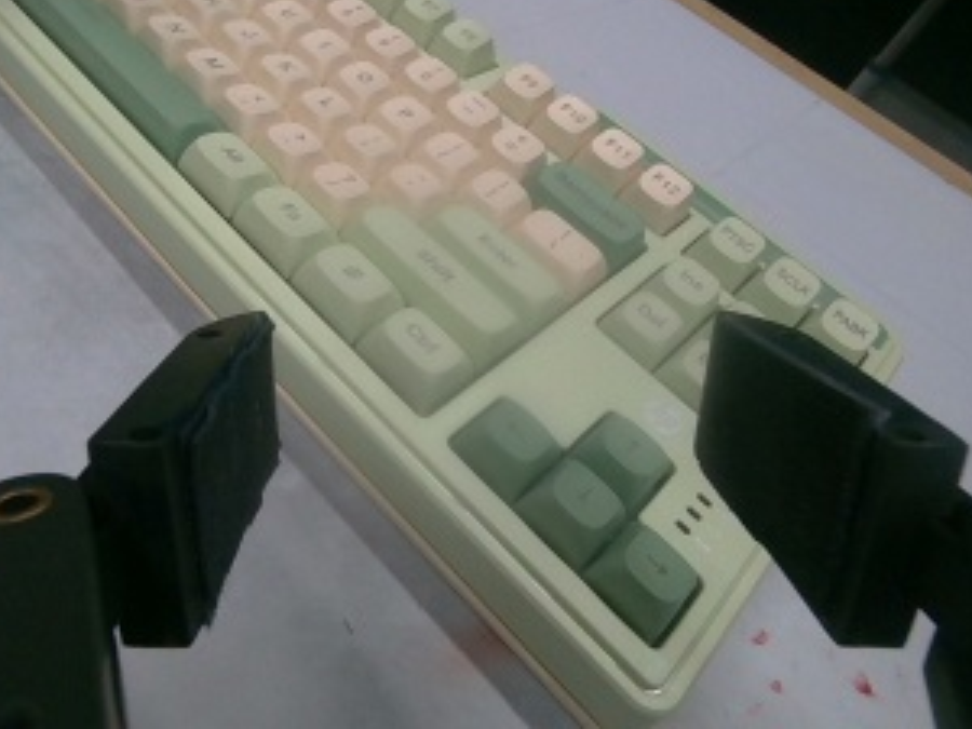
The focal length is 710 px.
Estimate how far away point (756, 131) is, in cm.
34.9
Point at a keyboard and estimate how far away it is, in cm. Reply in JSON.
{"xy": [361, 170], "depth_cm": 19.3}
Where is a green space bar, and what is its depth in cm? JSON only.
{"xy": [150, 95], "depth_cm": 18.6}
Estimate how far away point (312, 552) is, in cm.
15.0
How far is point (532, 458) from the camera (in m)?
0.146
